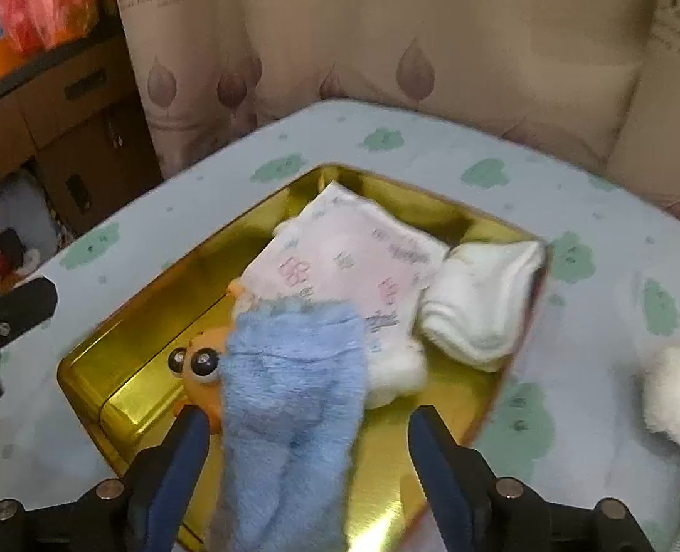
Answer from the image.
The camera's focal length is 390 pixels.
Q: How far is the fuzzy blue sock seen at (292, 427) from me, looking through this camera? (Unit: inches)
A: 5
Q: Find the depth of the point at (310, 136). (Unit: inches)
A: 17
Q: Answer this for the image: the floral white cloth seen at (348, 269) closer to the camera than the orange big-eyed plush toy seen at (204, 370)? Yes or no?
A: no
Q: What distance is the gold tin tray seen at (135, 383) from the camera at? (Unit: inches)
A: 8
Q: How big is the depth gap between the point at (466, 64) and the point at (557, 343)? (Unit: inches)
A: 7
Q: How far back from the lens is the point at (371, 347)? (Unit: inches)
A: 7
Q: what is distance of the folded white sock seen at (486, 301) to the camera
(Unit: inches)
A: 8
